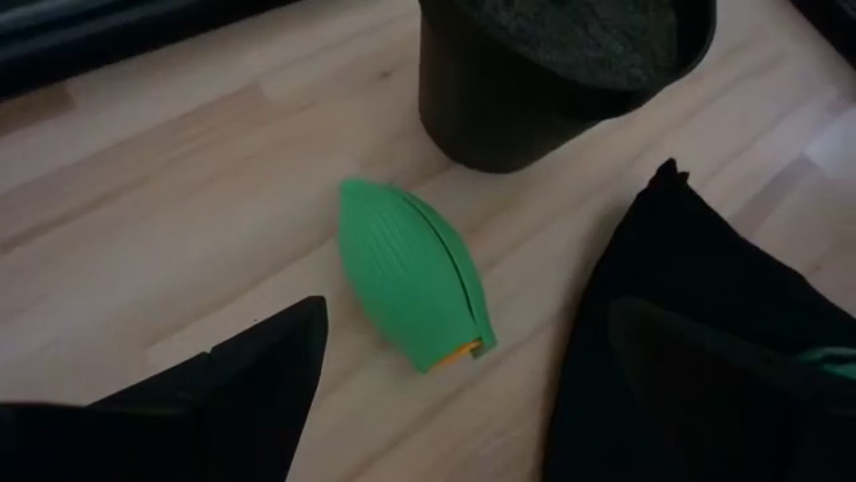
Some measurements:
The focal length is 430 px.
<question>2.9 inches of clearance, enough for the green ribbed oval toy? True or false?</question>
<answer>true</answer>
<question>Give me the depth of the green ribbed oval toy. (Unit: inches)</question>
<answer>The distance between the lens and the green ribbed oval toy is 6.5 inches.</answer>
<question>Measure the green ribbed oval toy for me, longest side. (Unit: inches)</question>
<answer>Tip to tip, the green ribbed oval toy measures about 3.1 inches.</answer>
